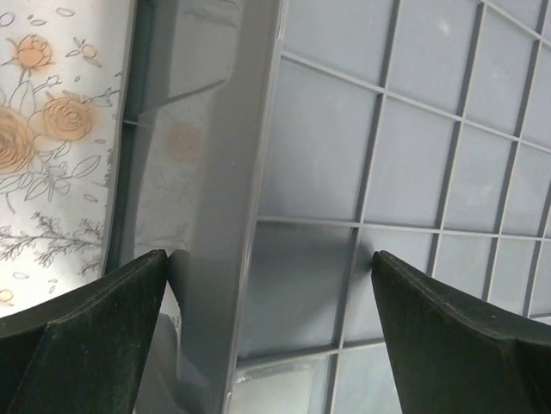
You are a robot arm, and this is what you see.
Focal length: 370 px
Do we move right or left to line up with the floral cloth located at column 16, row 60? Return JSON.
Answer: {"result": "left"}
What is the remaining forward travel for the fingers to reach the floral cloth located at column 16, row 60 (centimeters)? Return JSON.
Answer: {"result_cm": 11.9}
